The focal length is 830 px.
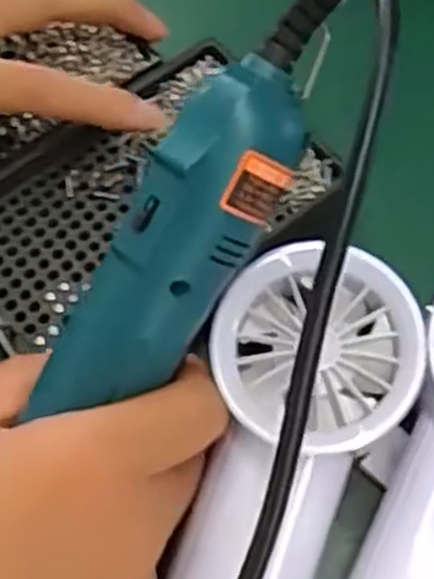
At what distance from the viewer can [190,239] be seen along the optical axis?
22.0 cm

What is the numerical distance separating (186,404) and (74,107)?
0.129 m

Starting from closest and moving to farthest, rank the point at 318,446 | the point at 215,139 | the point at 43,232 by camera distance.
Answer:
the point at 215,139 < the point at 318,446 < the point at 43,232

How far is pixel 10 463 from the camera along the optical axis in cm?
21.2

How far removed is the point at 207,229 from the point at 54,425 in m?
0.063

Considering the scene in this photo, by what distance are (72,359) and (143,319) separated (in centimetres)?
2.3

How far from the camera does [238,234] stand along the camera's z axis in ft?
0.744

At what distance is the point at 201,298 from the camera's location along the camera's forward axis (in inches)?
9.07

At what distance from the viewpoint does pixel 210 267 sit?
0.747 feet

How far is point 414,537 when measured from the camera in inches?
9.80

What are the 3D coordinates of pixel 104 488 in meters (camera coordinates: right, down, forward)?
(-0.027, 0.048, 0.210)

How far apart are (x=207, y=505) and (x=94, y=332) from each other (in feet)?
0.207

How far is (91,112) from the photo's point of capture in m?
0.305

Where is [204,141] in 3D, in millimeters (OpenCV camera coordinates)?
(-3, -38, 215)

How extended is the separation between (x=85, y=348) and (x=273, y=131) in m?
0.077

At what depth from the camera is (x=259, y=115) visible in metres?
0.215

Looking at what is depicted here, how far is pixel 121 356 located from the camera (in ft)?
0.747

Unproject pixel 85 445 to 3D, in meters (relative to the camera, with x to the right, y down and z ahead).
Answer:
(-0.032, 0.038, 0.213)

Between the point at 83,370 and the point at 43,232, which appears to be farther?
the point at 43,232

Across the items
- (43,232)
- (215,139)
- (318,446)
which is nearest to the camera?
(215,139)

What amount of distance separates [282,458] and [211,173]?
7.5 cm

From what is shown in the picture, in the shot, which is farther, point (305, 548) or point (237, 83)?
point (305, 548)

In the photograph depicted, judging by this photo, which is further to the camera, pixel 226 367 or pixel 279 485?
pixel 226 367
